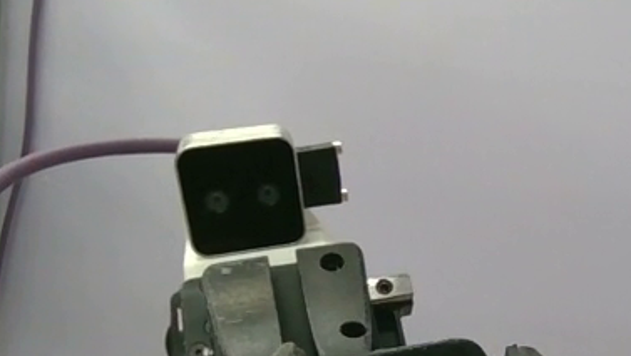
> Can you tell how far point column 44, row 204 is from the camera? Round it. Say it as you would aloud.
Seventy-one centimetres.
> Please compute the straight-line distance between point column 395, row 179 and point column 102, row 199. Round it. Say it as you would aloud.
Twenty-seven centimetres.
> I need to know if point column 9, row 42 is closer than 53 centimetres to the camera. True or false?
False.
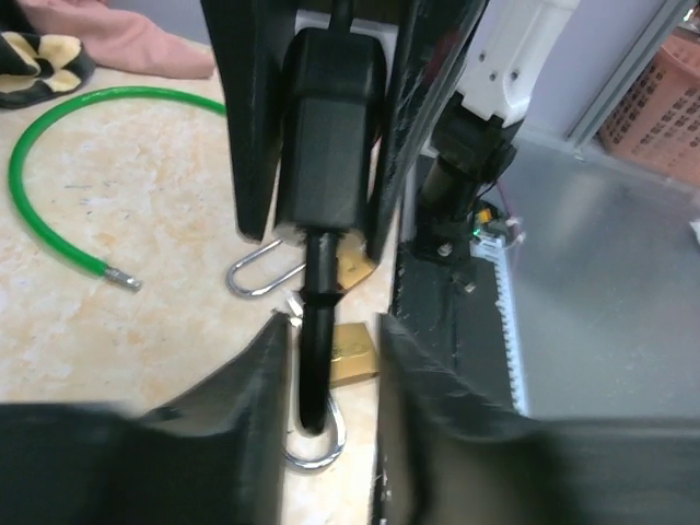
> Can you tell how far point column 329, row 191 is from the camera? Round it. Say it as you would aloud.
Eleven centimetres.
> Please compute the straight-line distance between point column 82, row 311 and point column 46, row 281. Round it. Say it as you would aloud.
Four centimetres.
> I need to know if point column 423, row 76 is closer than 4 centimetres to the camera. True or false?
False.
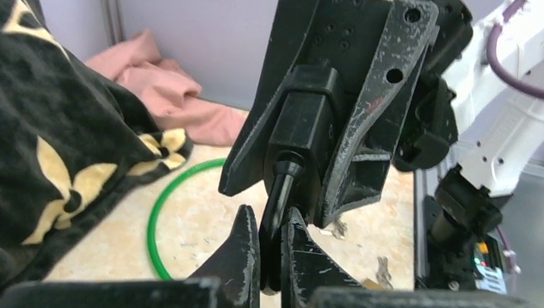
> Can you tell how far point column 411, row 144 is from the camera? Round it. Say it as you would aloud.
Thirty centimetres.
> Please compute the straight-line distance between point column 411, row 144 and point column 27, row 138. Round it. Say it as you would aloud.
Forty-two centimetres.
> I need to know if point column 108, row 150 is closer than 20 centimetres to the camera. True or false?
False.
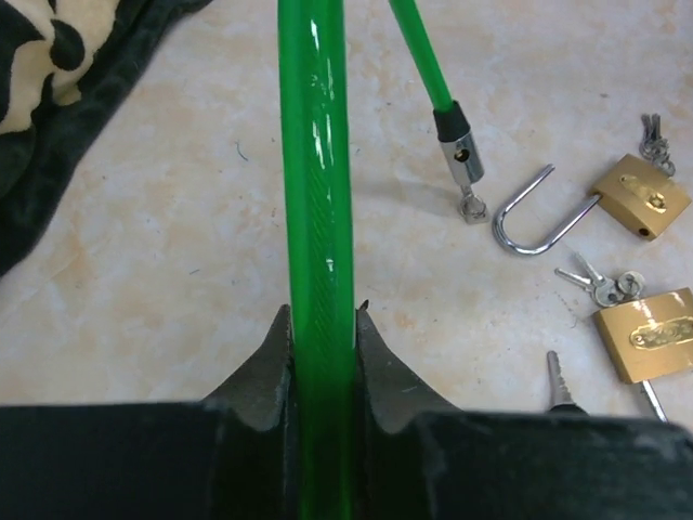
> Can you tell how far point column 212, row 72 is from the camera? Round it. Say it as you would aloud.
Forty centimetres.
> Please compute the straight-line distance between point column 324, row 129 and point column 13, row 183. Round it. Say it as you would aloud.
Thirty-two centimetres.
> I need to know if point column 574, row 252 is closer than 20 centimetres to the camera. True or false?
False.
